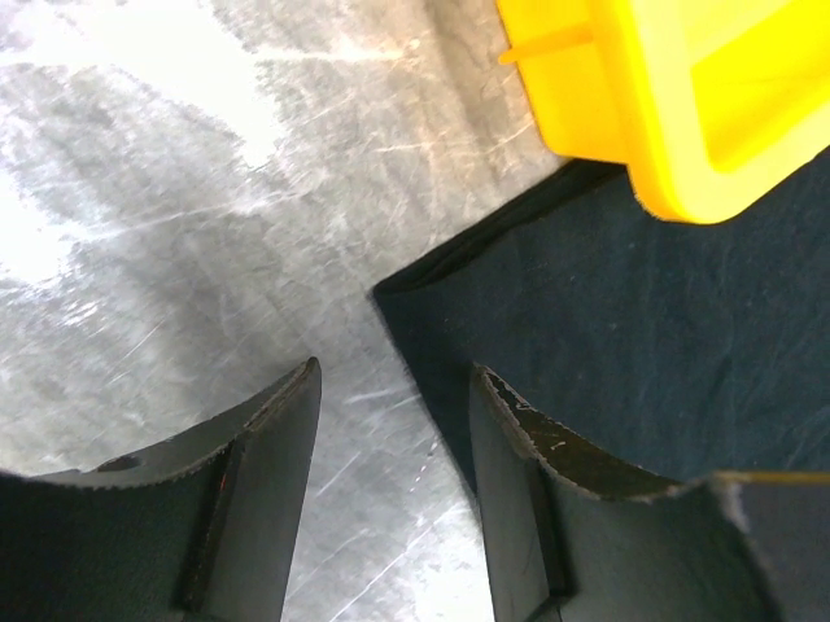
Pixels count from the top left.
- Pushing the yellow tray located at (669,103) from its right side in the image, would it travel toward the edge or the middle of the photo?
- the middle
- Which side edge of the frame is the black cloth located at (672,342) farthest from: right or left?
- left
